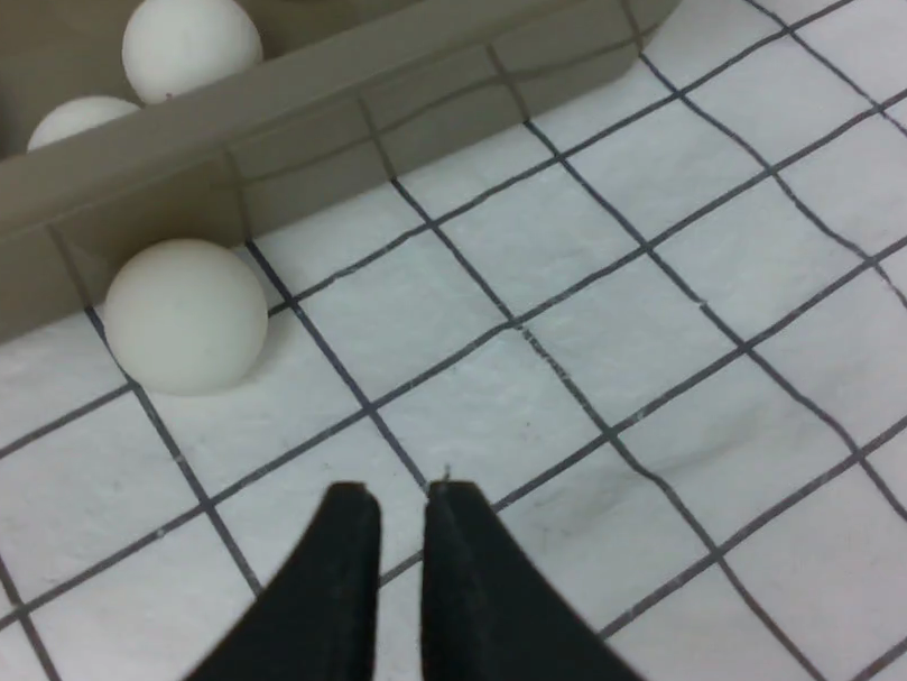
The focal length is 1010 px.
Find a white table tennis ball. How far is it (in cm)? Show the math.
Position in the image: (185, 306)
Endpoints: (103, 318), (267, 318)
Span in pixels = 267 - 103 = 164 px
Physical span ~ 4.0 cm
Depth = focal length * physical span / span in pixels = 1010 * 4.0 / 164 = 24.6 cm
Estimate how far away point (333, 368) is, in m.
0.269
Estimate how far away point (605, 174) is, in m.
0.305
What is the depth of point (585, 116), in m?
0.317
